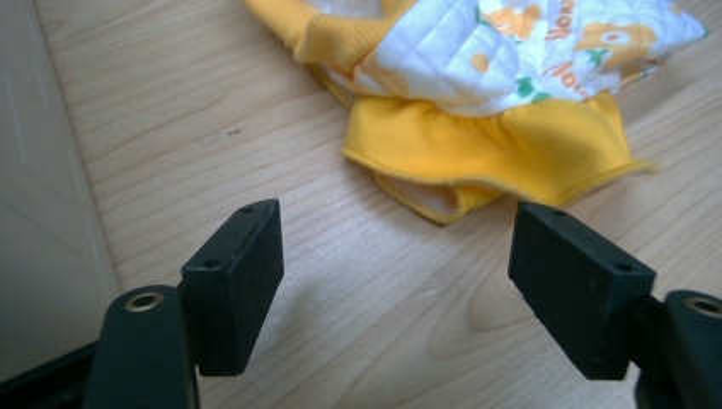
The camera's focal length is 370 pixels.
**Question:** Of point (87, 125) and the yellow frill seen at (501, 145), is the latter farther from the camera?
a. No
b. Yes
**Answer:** a

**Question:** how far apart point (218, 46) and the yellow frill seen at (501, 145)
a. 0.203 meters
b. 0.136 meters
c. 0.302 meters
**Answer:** b

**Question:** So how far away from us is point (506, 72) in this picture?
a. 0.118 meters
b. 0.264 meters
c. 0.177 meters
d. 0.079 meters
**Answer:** a

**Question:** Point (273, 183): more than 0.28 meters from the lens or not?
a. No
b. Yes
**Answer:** a

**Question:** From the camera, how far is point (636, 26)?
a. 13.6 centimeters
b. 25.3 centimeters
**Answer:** a

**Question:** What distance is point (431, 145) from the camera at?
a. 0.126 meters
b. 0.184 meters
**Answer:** a

